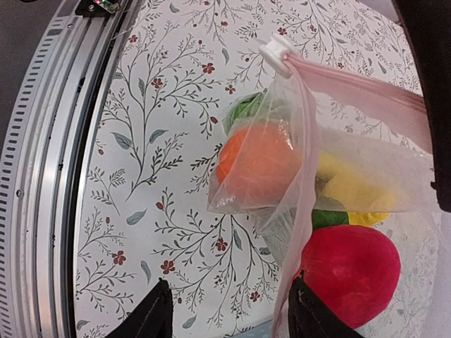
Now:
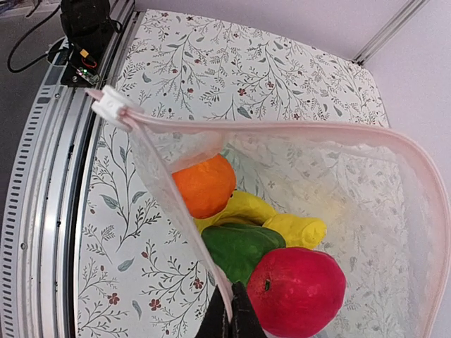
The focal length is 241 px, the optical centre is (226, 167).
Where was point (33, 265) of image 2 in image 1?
[29, 215]
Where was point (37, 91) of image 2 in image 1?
[48, 23]
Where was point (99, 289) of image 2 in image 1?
[102, 245]
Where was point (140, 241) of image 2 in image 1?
[155, 189]
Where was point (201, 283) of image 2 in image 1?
[225, 244]
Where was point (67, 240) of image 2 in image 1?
[69, 186]
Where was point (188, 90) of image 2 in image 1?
[222, 23]
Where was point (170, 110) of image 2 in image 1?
[200, 41]
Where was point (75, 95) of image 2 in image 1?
[91, 25]
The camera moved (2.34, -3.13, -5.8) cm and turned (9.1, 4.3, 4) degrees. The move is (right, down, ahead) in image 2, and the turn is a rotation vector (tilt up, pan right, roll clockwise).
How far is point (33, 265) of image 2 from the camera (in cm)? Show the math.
Same point in image 1: (29, 215)
Lens distortion: too large to triangulate
Estimated depth ≈ 26.7 cm
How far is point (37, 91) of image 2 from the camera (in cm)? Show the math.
Same point in image 1: (48, 23)
Lens distortion: too large to triangulate
Estimated depth ≈ 35.5 cm
